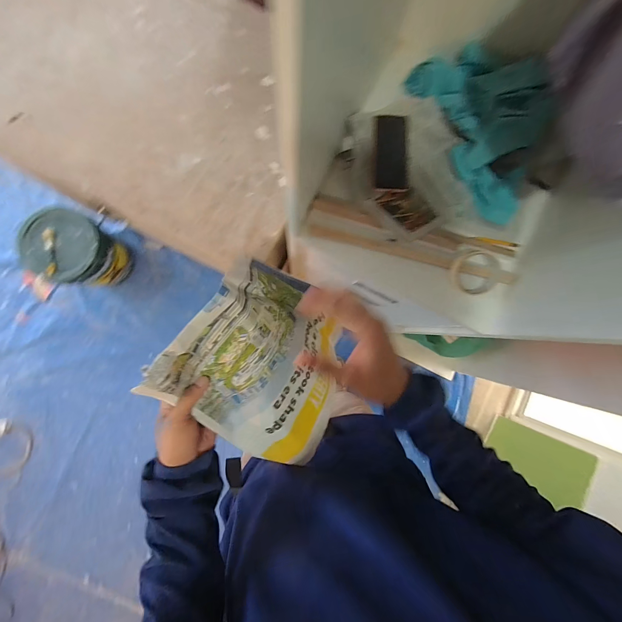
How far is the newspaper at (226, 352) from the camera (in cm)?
40.2
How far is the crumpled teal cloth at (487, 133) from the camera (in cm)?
54.9
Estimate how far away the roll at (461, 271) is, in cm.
58.3
